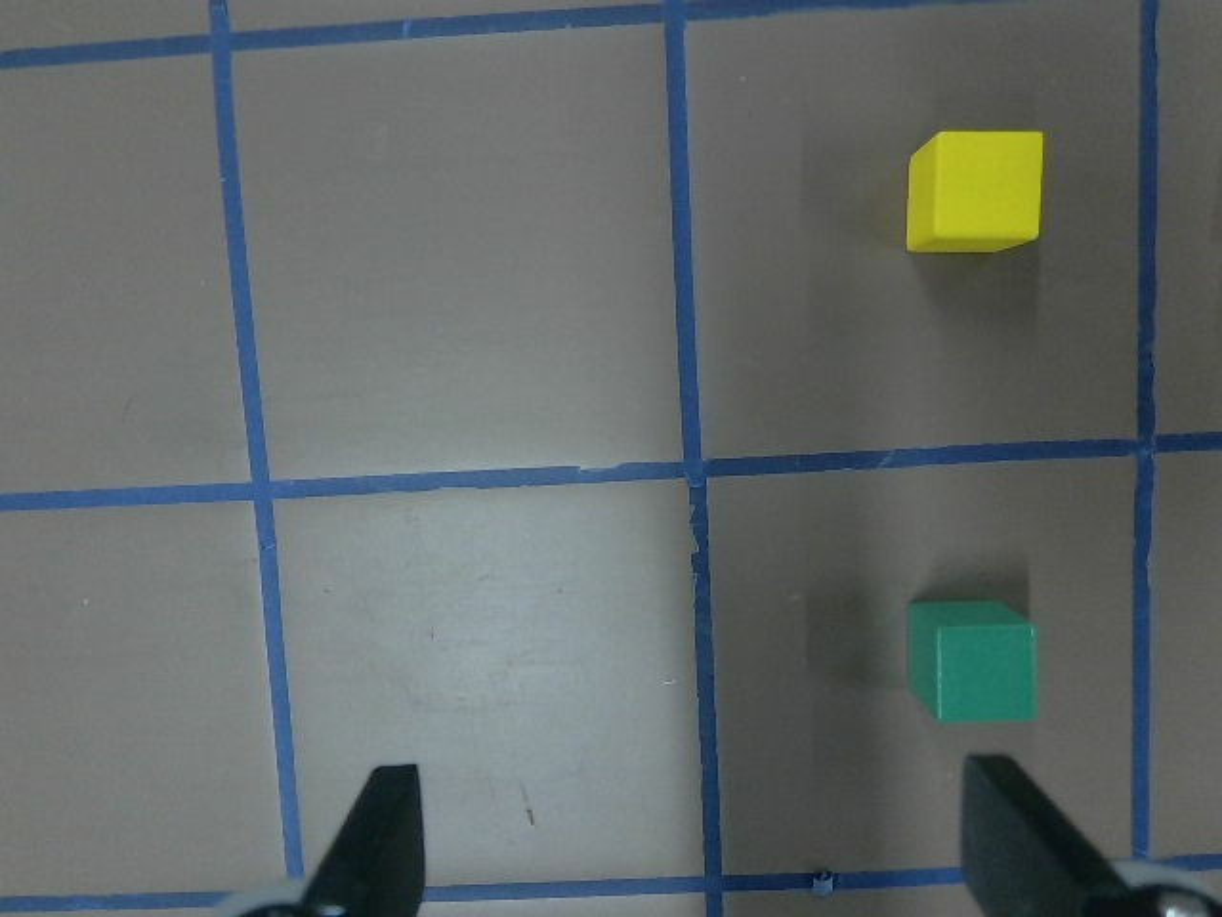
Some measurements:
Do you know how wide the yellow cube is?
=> about 2.5 inches
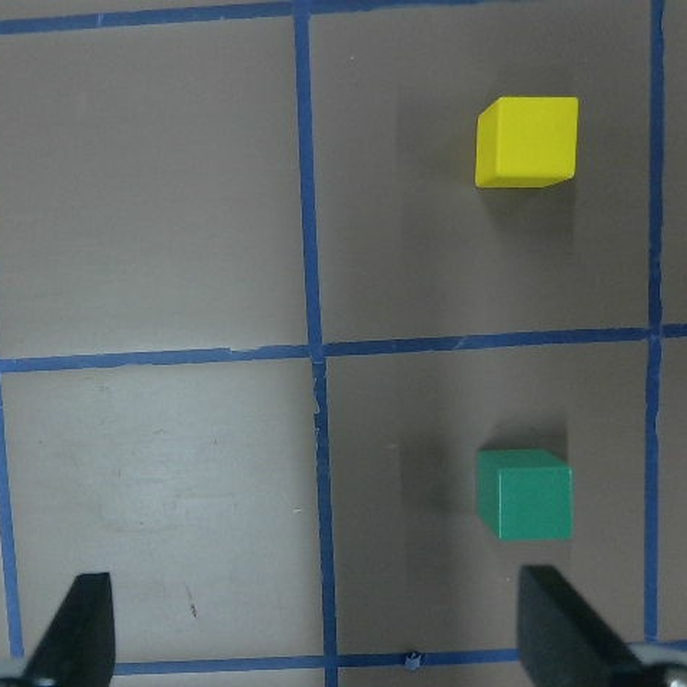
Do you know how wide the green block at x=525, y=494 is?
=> about 2.5 inches
